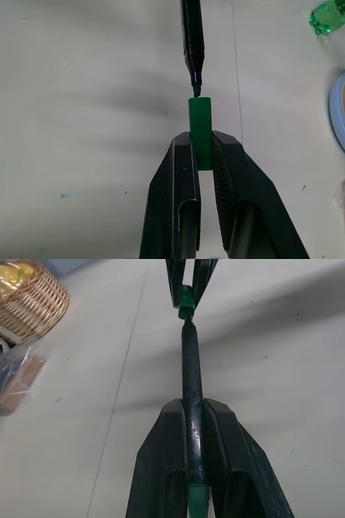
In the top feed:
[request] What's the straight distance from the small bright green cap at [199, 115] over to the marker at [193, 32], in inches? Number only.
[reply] 2
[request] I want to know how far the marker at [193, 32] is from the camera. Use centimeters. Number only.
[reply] 11
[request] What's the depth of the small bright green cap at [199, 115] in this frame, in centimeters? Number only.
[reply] 10
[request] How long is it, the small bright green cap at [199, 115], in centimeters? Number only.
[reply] 3
